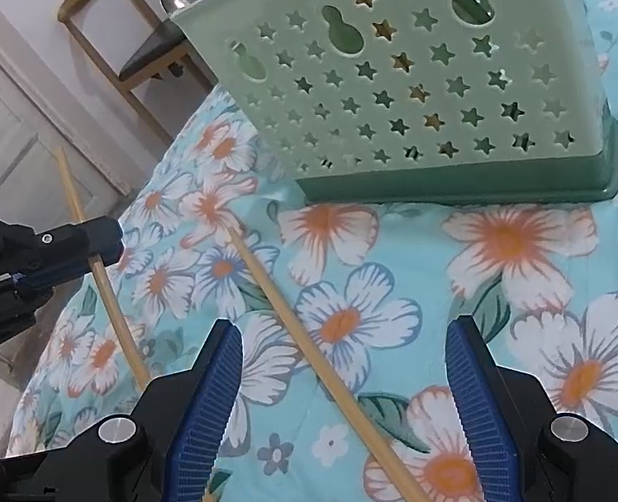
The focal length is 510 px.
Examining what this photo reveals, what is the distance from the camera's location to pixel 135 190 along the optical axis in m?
1.80

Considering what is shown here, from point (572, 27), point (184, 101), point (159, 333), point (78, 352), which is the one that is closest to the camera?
point (572, 27)

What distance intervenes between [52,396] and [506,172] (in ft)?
1.10

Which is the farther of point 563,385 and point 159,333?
point 159,333

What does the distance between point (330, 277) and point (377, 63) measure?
0.11 meters

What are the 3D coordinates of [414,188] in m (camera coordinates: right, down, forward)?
(0.052, -0.030, 0.244)

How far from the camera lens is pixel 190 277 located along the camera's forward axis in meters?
0.32

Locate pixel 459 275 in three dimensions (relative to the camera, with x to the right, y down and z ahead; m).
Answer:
(0.063, 0.011, 0.208)

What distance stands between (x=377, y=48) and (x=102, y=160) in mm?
1736

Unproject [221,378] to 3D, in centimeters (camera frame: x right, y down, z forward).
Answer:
(-1.9, 2.8, 10.7)

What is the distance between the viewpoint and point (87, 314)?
37.3 centimetres

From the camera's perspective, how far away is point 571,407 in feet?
0.49

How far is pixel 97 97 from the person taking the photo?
4.920 ft

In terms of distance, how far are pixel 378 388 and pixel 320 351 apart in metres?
0.04

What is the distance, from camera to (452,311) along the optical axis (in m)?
0.20

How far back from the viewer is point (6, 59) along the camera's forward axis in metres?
1.41

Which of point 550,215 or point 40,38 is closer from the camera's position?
point 550,215

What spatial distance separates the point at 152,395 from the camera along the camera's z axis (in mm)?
93

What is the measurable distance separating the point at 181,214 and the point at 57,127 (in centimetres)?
154.6

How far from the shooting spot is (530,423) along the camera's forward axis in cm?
8.1

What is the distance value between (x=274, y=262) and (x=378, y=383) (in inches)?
4.12

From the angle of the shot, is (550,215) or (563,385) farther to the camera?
(550,215)

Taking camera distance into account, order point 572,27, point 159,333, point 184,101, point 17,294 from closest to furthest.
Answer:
point 572,27 < point 17,294 < point 159,333 < point 184,101
